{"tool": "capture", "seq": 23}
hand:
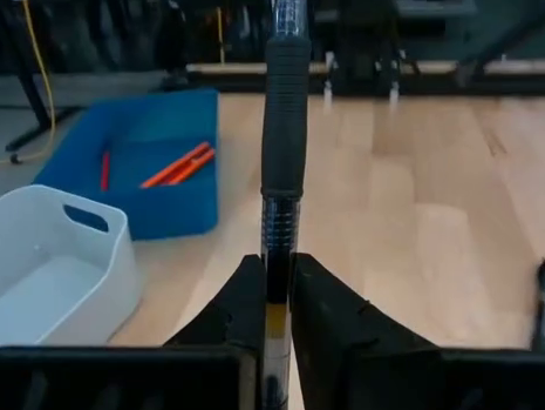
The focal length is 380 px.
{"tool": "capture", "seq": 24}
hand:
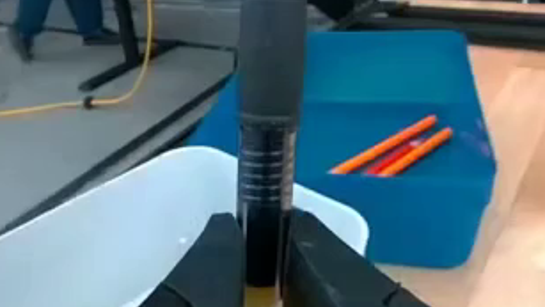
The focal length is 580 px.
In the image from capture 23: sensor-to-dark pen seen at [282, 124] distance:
0.3ft
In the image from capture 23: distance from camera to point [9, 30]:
7.5ft
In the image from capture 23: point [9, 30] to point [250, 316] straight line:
9.8ft
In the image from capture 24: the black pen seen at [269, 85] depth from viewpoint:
0.3ft
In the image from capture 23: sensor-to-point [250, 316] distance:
0.2ft
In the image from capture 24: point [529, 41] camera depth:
2.1ft
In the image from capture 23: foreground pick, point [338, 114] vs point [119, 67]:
point [338, 114]
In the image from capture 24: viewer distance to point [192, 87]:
9.0ft
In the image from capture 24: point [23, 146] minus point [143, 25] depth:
-3.3ft
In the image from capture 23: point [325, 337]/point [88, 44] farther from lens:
point [88, 44]
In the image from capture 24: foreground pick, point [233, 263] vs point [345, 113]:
point [233, 263]
